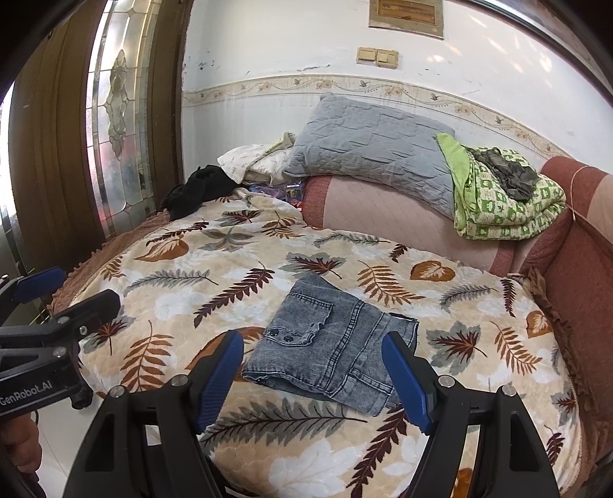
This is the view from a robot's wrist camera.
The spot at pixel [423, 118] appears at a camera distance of sixty-eight centimetres.
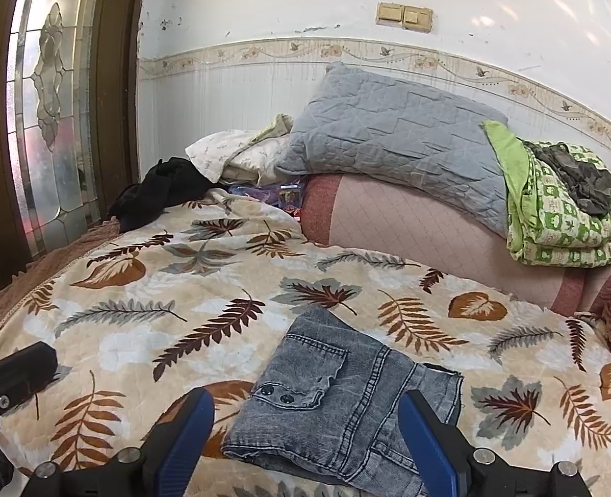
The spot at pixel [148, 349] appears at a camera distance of thirty-nine centimetres.
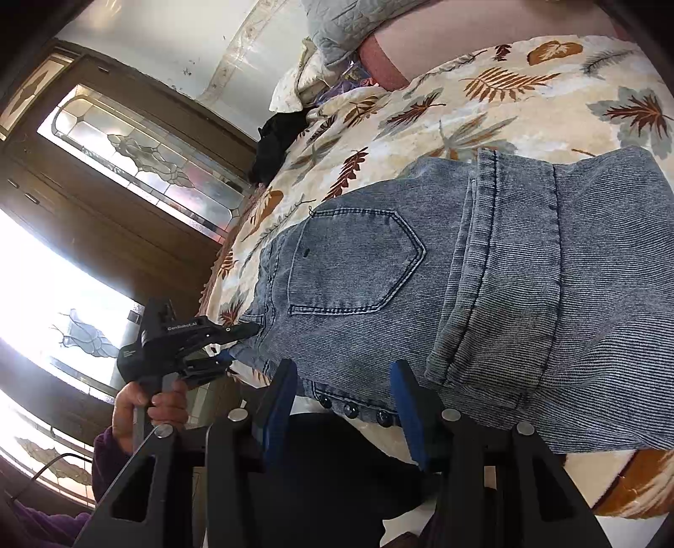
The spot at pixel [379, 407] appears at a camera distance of seventeen centimetres.
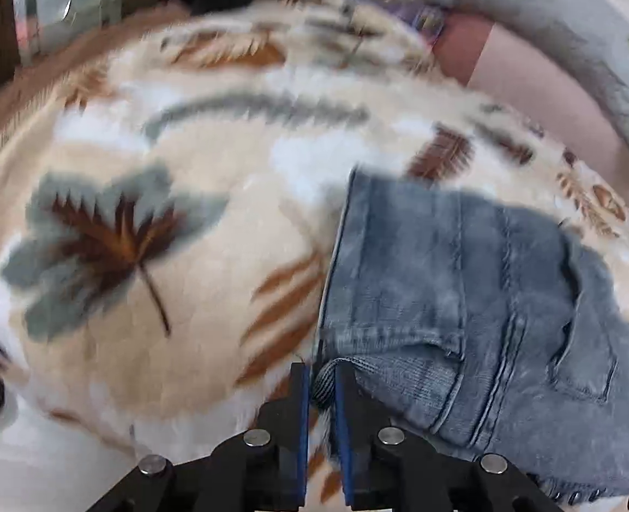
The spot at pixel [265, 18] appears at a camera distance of forty-nine centimetres.
